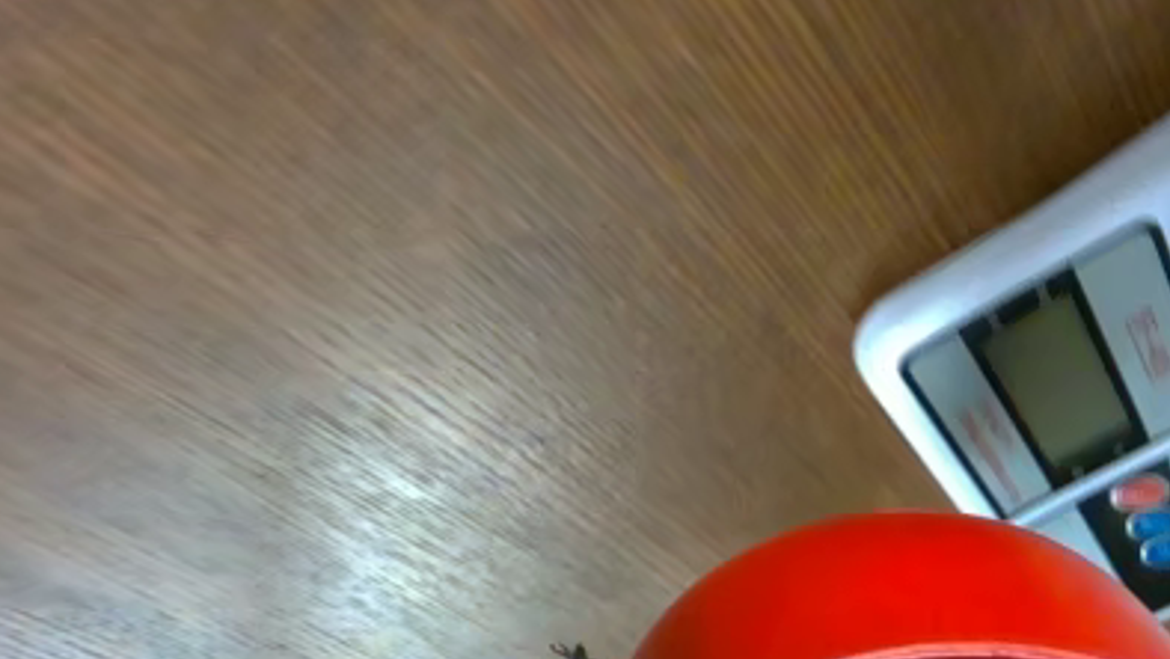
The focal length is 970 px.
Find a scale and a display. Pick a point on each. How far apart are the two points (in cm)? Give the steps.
Scale: pixel (1126, 369), depth ≈ 20.9 cm
Display: pixel (1040, 351), depth ≈ 20.2 cm
Difference across the image ≈ 2.2 cm
Depth difference = 20.9 − 20.2 = 0.7 cm
Distance = √(difference across the image² + depth difference²) = √(2.2² + 0.7²) = 2.3 cm
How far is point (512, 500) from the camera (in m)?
0.215
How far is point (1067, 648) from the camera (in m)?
0.073
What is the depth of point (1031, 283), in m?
0.190
